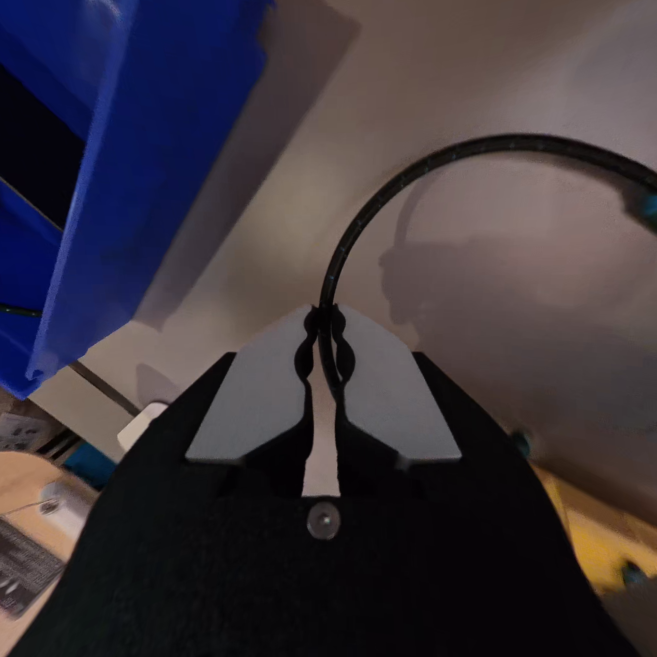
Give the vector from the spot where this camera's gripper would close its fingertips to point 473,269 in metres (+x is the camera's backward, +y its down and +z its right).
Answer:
(-0.041, -0.029, 0.098)

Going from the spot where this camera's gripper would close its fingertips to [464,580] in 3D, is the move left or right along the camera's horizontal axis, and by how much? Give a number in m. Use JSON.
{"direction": "right", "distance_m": 0.022}

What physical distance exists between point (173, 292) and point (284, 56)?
0.197 metres

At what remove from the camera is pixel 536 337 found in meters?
0.194

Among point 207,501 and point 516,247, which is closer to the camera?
point 207,501

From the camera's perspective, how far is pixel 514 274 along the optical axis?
179 mm

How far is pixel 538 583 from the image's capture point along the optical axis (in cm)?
4.2

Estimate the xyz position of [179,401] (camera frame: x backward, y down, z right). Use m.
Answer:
(-0.077, 0.020, -0.042)

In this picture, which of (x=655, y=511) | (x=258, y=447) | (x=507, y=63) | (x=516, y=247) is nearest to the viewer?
(x=258, y=447)

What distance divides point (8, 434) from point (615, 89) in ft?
8.105

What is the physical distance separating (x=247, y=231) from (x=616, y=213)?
22.8 centimetres

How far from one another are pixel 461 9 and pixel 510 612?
0.216 m

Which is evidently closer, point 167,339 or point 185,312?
point 185,312

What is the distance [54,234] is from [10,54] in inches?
5.01

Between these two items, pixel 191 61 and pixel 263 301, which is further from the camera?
pixel 263 301

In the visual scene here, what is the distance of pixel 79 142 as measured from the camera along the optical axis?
0.204m

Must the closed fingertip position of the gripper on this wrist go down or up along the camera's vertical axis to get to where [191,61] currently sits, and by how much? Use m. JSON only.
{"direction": "up", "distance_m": 0.097}

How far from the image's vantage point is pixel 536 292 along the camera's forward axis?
180 millimetres

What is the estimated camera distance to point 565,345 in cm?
19.1

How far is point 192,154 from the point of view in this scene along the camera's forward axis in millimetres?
161

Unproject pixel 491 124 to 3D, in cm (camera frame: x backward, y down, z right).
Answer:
(-14.8, -10.9, 8.7)

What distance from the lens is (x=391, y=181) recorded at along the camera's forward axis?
0.134 meters

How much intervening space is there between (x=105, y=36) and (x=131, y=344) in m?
0.254

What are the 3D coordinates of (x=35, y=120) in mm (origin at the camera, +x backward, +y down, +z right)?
(-186, -140, -198)

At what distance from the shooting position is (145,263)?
0.218 m

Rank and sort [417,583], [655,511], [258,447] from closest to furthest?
[417,583] → [258,447] → [655,511]

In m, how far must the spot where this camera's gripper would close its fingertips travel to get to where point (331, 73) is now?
0.134
